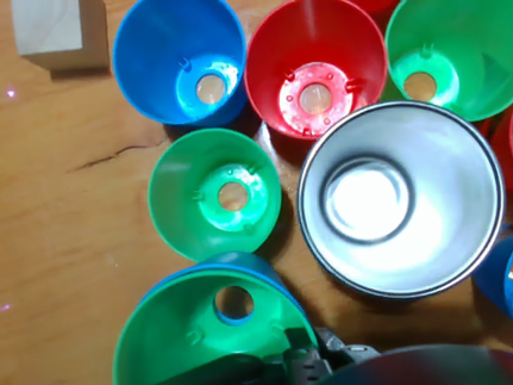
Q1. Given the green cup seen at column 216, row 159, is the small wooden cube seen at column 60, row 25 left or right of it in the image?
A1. Left.

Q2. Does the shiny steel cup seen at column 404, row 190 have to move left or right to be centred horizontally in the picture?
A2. Left.

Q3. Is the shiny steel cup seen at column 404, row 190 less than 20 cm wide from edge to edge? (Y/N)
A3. Y.

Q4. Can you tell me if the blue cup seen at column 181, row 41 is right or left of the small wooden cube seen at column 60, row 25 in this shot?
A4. Right.

